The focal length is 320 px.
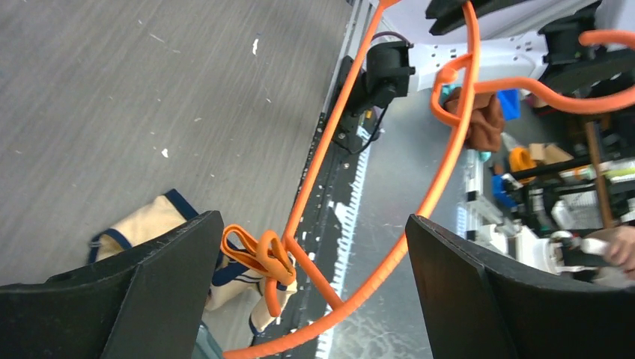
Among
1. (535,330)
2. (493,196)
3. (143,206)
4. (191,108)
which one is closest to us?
(535,330)

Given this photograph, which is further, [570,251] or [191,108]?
[570,251]

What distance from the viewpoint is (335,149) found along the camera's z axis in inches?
22.77

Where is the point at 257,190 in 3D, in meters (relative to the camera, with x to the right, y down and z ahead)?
(-0.084, 0.012, 0.461)

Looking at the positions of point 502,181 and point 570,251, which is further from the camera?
point 502,181

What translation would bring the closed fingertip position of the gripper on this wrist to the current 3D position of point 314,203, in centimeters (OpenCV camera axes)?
(-0.2, 1.8, 37.4)

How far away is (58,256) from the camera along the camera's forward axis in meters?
0.30

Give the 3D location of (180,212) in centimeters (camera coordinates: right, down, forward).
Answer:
(-15.6, 3.5, 36.8)

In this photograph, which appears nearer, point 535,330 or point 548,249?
point 535,330

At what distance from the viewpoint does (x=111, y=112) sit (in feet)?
1.18

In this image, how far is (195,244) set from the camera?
0.12 meters

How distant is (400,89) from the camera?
52.2 centimetres

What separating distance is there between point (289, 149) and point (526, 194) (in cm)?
374.2

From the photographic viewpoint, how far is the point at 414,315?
2.024ft

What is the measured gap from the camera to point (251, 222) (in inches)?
17.49

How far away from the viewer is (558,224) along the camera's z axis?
3264mm

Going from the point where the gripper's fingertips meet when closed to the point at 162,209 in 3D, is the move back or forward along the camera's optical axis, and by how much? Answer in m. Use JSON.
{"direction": "forward", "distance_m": 0.210}

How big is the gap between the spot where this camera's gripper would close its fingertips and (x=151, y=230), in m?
0.26

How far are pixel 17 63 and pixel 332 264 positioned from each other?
1.479ft

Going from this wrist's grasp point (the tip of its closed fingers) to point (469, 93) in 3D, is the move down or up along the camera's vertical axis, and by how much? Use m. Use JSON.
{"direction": "up", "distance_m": 0.073}

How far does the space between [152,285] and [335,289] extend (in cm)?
45.4

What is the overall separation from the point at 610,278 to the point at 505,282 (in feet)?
3.94

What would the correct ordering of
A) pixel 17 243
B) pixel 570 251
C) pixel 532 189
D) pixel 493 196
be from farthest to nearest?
pixel 532 189
pixel 493 196
pixel 570 251
pixel 17 243

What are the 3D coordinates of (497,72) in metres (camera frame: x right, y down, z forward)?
(0.269, -0.164, 0.479)

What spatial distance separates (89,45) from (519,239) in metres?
1.09

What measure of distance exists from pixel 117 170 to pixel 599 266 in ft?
3.70

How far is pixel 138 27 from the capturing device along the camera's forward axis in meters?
0.40
